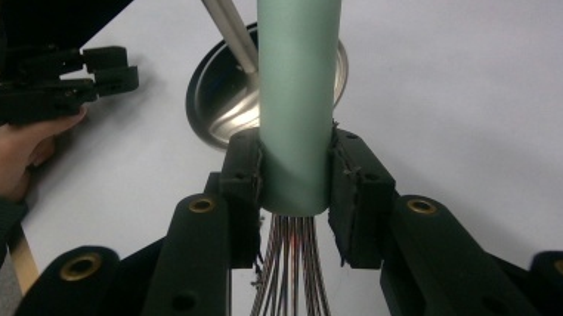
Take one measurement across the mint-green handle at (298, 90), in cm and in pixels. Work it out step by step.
True size ~ 2.1 cm
Opposite edges: (260, 90), (333, 90)
Size in pixels = 333 - 260 = 73 px
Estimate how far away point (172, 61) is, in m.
0.342
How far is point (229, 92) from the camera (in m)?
0.281
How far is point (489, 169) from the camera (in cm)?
18.7
